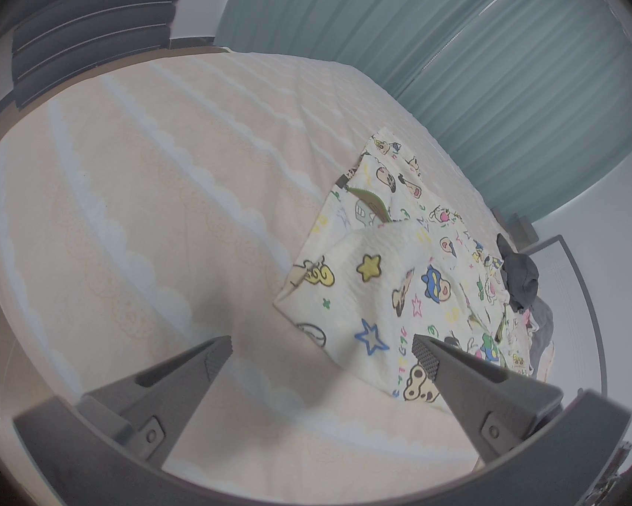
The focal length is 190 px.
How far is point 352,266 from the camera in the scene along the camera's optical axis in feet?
0.462

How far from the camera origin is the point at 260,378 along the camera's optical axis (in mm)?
100

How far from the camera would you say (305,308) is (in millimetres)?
122

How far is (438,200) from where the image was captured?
1.151 ft

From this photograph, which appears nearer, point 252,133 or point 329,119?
point 252,133

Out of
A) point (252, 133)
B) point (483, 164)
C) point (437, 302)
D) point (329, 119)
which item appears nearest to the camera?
point (252, 133)

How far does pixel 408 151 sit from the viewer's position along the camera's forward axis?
337 millimetres

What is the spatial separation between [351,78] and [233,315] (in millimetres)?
928

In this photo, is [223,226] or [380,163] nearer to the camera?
[223,226]

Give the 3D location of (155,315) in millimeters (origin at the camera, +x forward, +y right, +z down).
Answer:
(85, -88, 35)

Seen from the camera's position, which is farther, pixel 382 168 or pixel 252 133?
pixel 382 168

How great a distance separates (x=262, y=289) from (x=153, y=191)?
0.105m

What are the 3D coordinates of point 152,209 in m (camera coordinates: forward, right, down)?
(0.104, -0.109, -0.028)

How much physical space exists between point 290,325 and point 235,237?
0.069 metres

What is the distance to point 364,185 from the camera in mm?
219

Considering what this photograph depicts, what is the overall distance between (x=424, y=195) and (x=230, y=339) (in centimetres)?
37.5

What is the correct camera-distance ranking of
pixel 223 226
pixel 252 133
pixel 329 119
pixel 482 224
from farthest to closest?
pixel 482 224
pixel 329 119
pixel 252 133
pixel 223 226

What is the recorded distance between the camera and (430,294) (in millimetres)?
205

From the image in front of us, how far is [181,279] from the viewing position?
3.93 inches

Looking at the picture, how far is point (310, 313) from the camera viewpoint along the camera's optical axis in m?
0.122

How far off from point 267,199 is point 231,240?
2.00 inches

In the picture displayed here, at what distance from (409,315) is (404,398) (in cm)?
7.8

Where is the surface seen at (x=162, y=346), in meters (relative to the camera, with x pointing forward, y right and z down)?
(0.082, -0.083, 0.051)
